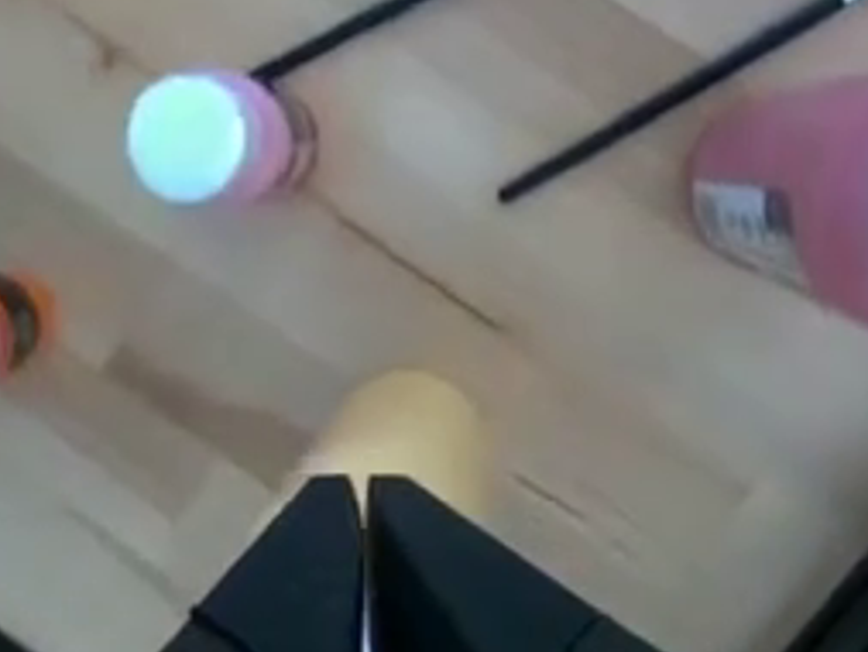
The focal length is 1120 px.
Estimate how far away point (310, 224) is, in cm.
33.8
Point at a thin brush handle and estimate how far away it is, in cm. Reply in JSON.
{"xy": [825, 5], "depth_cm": 30.0}
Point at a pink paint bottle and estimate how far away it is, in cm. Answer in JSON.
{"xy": [224, 142], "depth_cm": 23.9}
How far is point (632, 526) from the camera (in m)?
0.335
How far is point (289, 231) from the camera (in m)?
0.339
